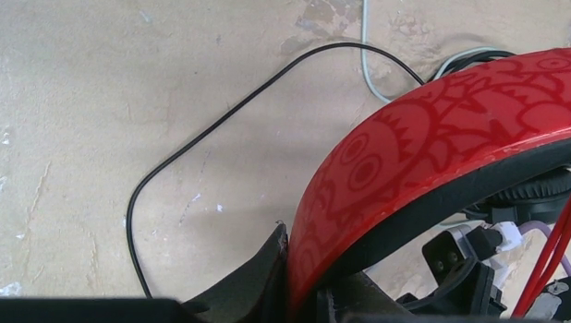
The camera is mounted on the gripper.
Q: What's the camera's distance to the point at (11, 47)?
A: 270 mm
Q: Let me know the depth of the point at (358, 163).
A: 88 mm
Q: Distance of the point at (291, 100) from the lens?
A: 352 mm
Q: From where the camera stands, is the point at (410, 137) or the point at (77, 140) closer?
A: the point at (410, 137)
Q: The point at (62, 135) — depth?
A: 289 mm
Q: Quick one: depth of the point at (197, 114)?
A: 323 mm
